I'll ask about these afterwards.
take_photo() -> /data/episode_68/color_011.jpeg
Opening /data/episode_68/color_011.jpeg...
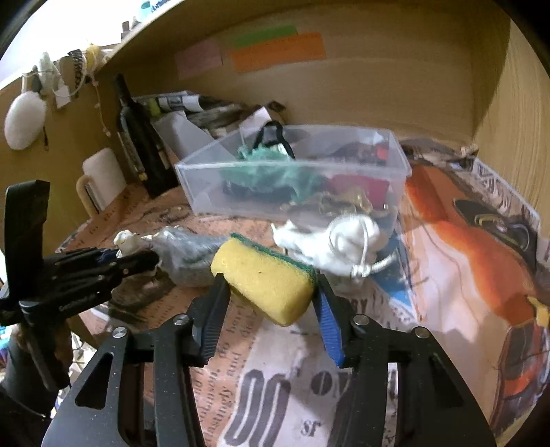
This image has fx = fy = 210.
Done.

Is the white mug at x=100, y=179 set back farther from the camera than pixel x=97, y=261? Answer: Yes.
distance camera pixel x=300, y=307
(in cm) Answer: 10.1 cm.
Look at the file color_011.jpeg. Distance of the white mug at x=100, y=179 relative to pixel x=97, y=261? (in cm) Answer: 27.6 cm.
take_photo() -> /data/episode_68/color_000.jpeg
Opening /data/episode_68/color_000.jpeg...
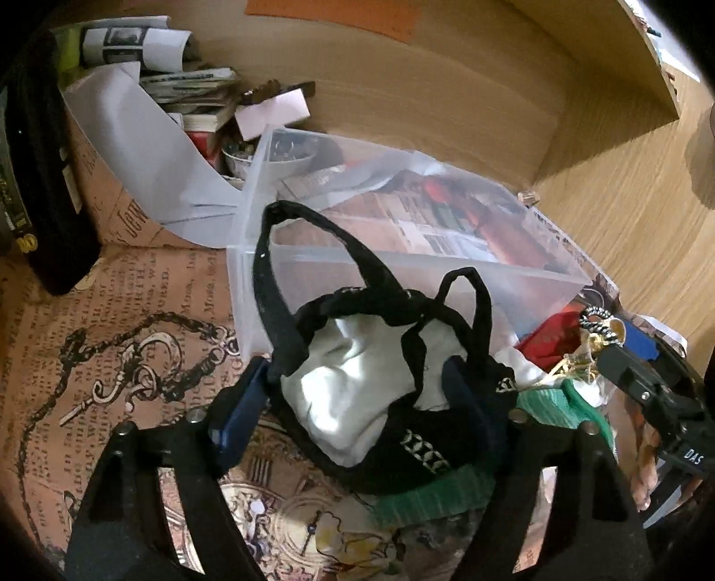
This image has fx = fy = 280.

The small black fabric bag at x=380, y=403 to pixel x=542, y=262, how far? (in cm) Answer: 22.1 cm.
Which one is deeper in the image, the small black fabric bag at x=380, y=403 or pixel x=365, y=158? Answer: Pixel x=365, y=158.
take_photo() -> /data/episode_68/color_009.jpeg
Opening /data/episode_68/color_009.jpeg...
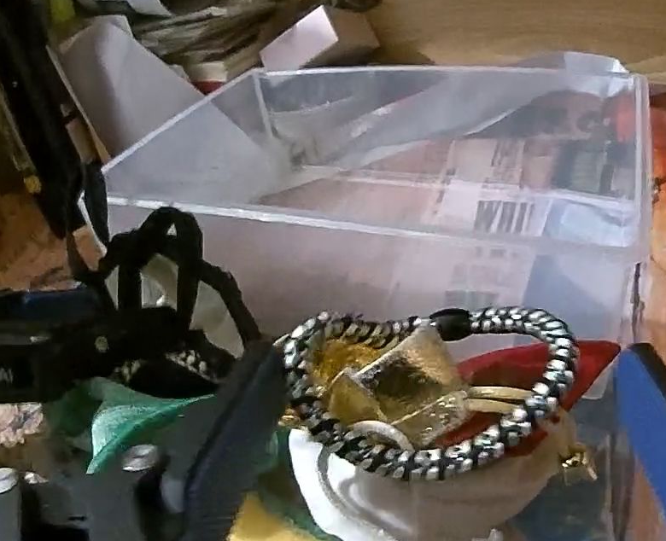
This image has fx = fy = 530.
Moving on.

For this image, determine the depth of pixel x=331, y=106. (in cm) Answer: 34.3 cm.
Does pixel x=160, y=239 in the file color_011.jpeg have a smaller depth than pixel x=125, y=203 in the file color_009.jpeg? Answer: Yes.
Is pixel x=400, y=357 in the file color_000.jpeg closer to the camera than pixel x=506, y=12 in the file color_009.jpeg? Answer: Yes.
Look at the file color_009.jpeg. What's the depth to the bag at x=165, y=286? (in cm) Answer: 19.3 cm.
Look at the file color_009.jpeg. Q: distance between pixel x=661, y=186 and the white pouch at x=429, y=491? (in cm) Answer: 24.7 cm.
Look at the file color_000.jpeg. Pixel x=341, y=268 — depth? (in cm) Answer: 9.9 cm.
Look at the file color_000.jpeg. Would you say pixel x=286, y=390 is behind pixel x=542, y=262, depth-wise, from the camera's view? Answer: No.
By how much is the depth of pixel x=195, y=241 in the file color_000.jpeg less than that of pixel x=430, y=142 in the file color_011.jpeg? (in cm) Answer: 14.2 cm.
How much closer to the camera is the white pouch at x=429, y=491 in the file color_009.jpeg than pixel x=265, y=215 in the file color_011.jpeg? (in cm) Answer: 13.2 cm.
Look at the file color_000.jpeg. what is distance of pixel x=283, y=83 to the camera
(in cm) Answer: 25.4 cm.
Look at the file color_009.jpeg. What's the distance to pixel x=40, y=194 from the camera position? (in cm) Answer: 40.1 cm.
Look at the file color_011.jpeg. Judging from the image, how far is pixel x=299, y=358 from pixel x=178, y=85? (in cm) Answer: 63.9 cm.
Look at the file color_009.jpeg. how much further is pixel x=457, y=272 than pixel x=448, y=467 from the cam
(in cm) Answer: 5.9 cm.
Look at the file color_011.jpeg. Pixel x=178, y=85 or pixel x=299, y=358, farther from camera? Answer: Pixel x=178, y=85.
